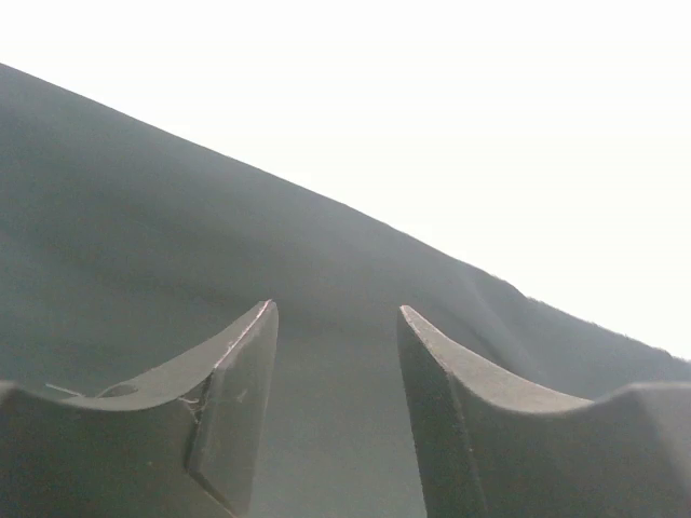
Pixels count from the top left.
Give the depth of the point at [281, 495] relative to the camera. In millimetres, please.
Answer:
That's 269 mm.
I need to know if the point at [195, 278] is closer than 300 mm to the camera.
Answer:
yep
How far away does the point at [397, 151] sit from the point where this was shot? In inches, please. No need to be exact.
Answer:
Roughly 9 in from the viewpoint.
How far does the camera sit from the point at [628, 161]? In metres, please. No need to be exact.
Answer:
About 0.31 m from the camera.
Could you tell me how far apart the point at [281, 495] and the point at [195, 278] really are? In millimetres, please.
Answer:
157 mm or so.
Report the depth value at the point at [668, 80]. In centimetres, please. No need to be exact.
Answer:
The point at [668, 80] sits about 30 cm away.
